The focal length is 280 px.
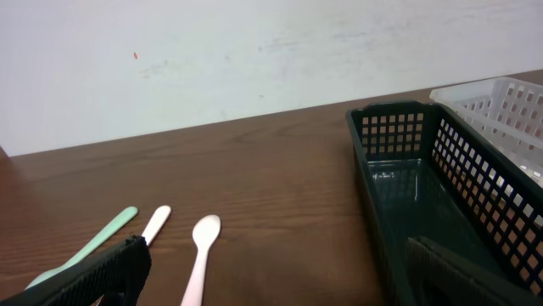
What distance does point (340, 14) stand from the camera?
20.95 inches

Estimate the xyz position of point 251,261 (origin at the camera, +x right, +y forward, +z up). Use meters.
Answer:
(-0.023, 0.292, -0.114)

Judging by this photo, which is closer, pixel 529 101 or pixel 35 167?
pixel 529 101

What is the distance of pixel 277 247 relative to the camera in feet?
0.994

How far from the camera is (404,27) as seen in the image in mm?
562

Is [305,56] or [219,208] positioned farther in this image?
[305,56]

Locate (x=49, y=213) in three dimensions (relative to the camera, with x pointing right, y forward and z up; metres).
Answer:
(-0.336, 0.410, -0.090)

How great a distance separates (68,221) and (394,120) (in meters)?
0.483

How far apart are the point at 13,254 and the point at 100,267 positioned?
0.403 metres

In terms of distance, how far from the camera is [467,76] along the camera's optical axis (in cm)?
63.3

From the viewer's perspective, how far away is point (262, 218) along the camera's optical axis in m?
0.344

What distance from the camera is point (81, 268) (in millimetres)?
72

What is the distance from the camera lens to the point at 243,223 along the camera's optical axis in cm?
34.1

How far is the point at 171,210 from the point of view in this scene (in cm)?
37.9

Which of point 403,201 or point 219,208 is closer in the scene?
point 403,201

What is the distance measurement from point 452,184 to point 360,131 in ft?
0.418

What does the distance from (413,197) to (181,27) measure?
1.580ft

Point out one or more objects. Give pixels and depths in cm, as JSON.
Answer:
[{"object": "spoon", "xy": [201, 254], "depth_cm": 30.6}, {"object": "green basket", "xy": [425, 195], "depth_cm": 33.5}]
